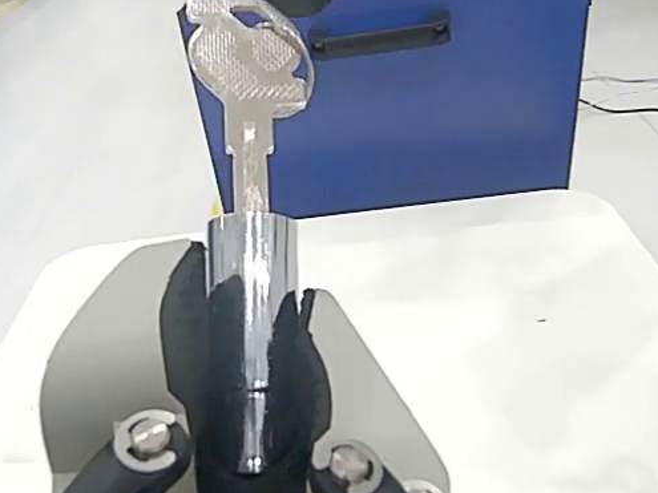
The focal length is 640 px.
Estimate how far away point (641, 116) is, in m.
2.019
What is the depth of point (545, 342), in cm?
48.8
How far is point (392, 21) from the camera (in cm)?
63.1
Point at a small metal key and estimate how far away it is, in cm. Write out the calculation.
Position in the image: (245, 61)
Endpoints: (223, 104), (313, 77)
Span in the image = sqrt((313 - 223)**2 + (104 - 77)**2) = 94 px
Actual span ~ 2.1 cm
Depth = focal length * actual span / span in the image = 640 * 2.1 / 94 = 14.3 cm
